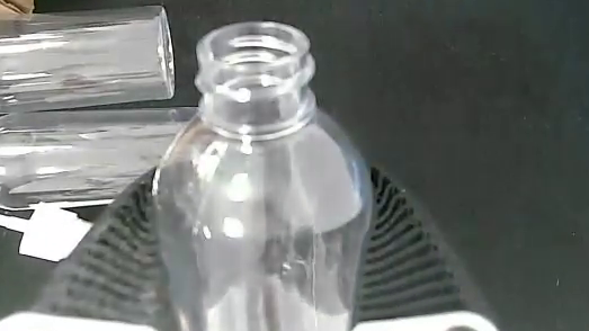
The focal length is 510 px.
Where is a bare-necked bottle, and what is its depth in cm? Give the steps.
Location: (70, 60)
Edges: (51, 15), (57, 108)
Apparent span = √((57 − 51)² + (108 − 15)²) = 93 px
Actual span ≈ 4.0 cm
Depth = focal length × actual span / apparent span = 510 × 4.0 / 93 = 21.9 cm
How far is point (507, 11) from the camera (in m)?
0.277
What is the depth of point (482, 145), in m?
0.276
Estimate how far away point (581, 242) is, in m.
0.284
